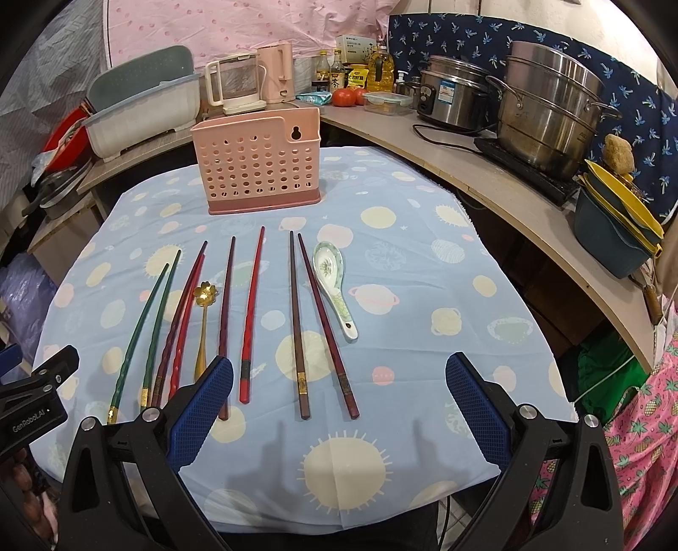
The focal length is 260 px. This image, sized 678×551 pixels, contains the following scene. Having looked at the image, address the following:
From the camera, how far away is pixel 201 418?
0.248 ft

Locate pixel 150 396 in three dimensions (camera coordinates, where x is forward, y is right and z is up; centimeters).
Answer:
(18.7, -18.3, -10.7)

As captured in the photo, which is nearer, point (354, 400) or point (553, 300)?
point (354, 400)

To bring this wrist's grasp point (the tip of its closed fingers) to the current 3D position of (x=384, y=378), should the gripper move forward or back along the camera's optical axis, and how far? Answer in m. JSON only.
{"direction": "forward", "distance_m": 0.091}

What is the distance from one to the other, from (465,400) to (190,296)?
0.949ft

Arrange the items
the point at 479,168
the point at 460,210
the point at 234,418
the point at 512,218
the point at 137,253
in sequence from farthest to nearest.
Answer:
the point at 479,168 > the point at 460,210 > the point at 512,218 > the point at 137,253 > the point at 234,418

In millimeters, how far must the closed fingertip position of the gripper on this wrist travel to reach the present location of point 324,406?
97

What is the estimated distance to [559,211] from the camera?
1.399 ft

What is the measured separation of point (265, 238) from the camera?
13.48 inches

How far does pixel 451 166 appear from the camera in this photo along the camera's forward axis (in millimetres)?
486

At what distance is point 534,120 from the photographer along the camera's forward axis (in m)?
0.377

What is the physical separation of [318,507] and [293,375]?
0.385ft

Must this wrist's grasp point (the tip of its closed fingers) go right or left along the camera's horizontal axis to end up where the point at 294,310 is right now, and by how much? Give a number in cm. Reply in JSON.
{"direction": "left", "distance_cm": 4.8}

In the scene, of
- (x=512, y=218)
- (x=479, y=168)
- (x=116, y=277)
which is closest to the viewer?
(x=116, y=277)

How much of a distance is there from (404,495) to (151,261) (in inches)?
16.12

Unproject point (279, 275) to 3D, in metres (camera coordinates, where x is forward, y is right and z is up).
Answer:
(0.297, -0.070, 0.011)

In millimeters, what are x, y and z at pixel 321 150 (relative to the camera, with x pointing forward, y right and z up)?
(586, -48, 331)

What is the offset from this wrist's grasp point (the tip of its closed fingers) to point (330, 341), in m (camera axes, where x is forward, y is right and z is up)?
(0.111, -0.010, -0.016)

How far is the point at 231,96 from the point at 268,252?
74.6 centimetres

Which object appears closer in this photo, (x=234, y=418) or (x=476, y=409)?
(x=476, y=409)

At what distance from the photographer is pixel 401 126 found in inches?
26.61

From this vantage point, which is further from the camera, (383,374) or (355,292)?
(355,292)

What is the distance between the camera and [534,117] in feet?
1.225

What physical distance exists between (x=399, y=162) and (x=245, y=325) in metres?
0.505

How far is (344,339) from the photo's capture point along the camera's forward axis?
0.245 metres

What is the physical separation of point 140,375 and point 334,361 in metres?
0.203

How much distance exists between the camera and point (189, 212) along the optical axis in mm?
391
